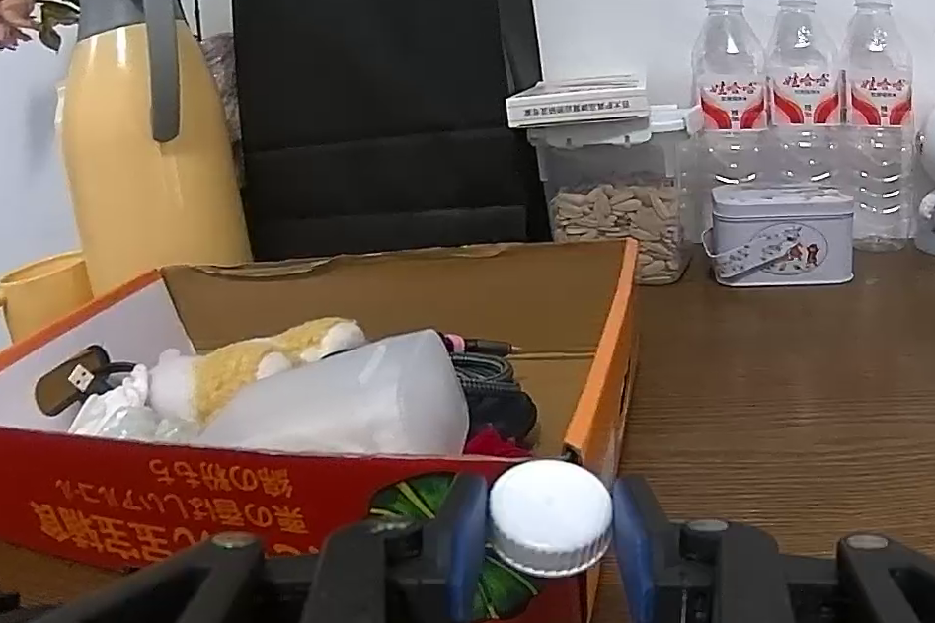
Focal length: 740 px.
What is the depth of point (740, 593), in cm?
7.9
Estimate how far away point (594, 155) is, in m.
0.52
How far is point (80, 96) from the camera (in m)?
0.45
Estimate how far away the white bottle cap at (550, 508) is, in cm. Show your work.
Real size ≈ 2.3 cm
Edge pixels: (550, 459), (550, 579)
Size in pixels = 579 − 459 = 120 px
Distance = focal length × real size / size in pixels = 740 × 2.3 / 120 = 14.2 cm
